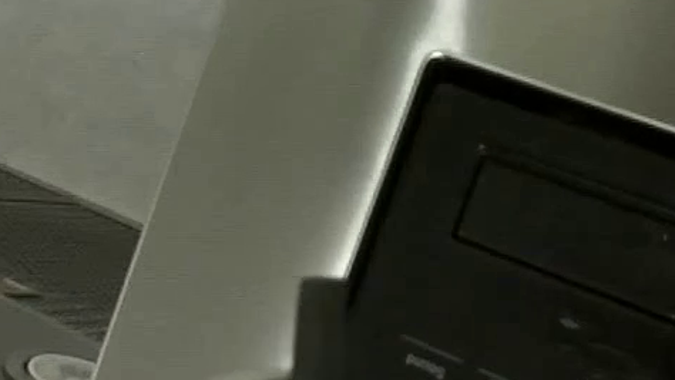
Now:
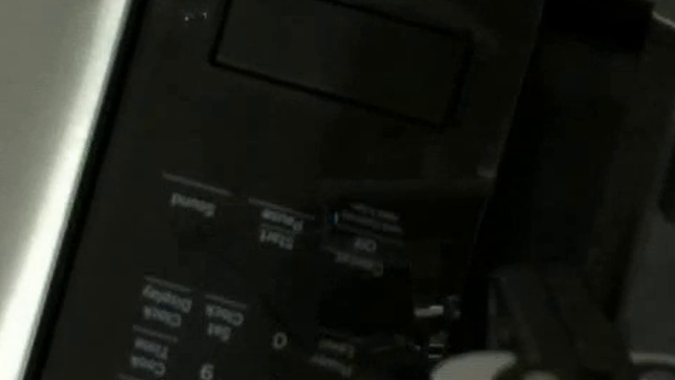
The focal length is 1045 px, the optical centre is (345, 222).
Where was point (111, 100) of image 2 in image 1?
[361, 262]
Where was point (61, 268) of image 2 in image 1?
out of view
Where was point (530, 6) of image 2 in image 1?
out of view
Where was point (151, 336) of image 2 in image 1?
out of view
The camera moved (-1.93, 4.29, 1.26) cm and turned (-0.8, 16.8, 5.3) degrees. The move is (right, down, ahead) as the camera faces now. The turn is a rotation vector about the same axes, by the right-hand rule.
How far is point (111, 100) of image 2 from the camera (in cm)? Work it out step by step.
In image 1: (361, 262)
Lens distortion: small
Corrected for the turn = (361, 262) rotated by (0.8, -16.8, -5.3) degrees = (51, 262)
Parallax in y = 262 - 100 = 162 px
Pixels from centre = 262 - 222 = 40 px
Depth = (focal length * move down - pixels from centre * move ahead) / parallax = (1045 * 4.29 - 40 * 1.26) / 162 = (4483.05 - 50.4) / 162 = 4432.65 / 162 = 27.4 cm
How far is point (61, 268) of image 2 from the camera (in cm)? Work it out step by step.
In image 1: out of view, so can't triangulate
Depth ~ 27.5 cm
